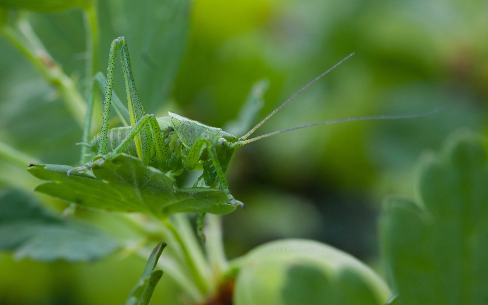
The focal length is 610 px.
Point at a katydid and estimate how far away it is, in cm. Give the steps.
Position in the image: (178, 134)
Edge pixels: (102, 127), (436, 110)
Span in pixels = √((436 - 102)² + (127 - 110)²) = 334 px
Physical span ≈ 3.3 cm
Depth = focal length · physical span / span in pixels = 610 · 3.3 / 334 = 6.0 cm
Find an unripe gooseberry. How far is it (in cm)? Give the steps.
Position in the image: (306, 276)
Edge pixels: (238, 271), (383, 281)
Span in pixels = √((383 - 238)² + (281 - 271)²) = 145 px
Physical span ≈ 1.2 cm
Depth = focal length · physical span / span in pixels = 610 · 1.2 / 145 = 5.0 cm
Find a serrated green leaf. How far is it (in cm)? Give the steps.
Position in the image: (127, 188)
Edge pixels: (28, 170), (234, 208)
Span in pixels = √((234 - 28)² + (208 - 170)²) = 209 px
Physical span ≈ 1.7 cm
Depth = focal length · physical span / span in pixels = 610 · 1.7 / 209 = 5.0 cm
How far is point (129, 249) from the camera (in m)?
0.06
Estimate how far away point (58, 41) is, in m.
0.08
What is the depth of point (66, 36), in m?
0.08
